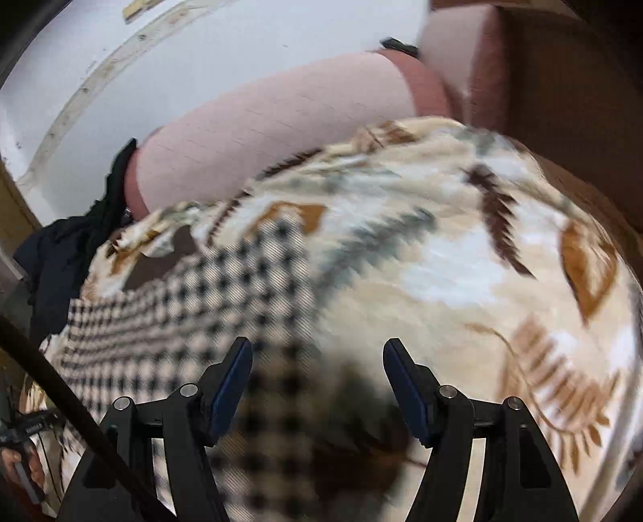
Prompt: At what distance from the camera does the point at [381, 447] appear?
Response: about 13.5 centimetres

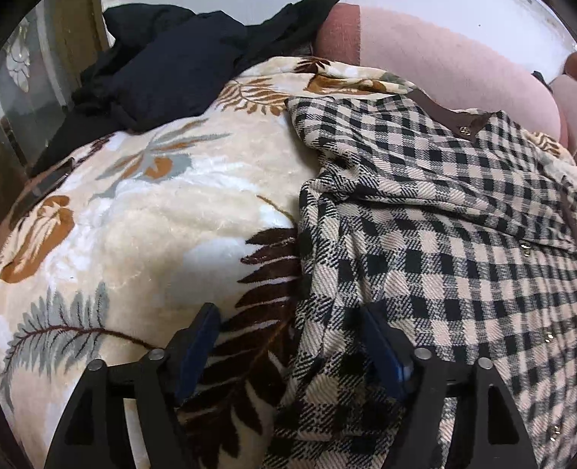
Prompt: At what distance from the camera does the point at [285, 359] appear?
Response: about 9.9 centimetres

